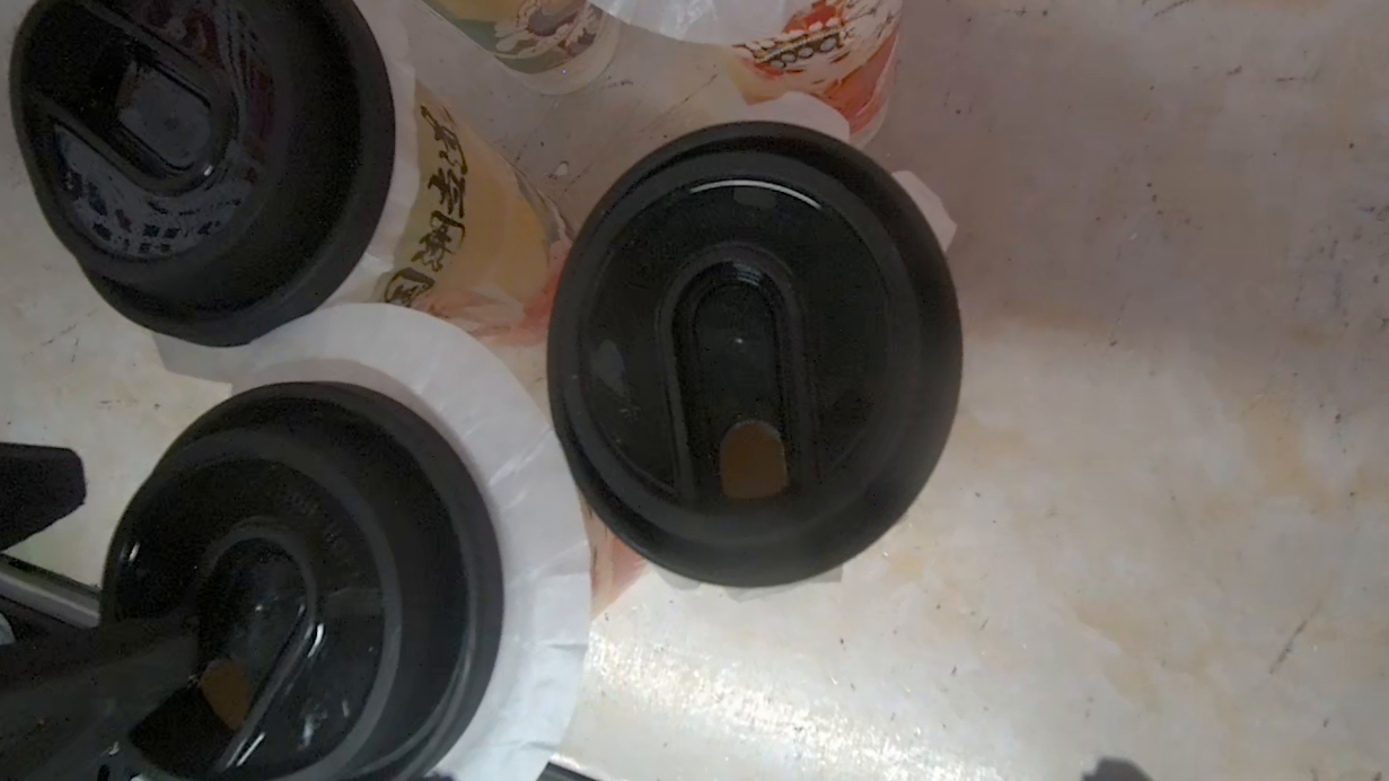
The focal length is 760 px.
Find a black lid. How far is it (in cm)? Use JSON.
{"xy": [752, 351], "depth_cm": 15.1}
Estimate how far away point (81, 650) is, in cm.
13.5
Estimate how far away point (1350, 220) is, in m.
0.301
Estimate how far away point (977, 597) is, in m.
0.318
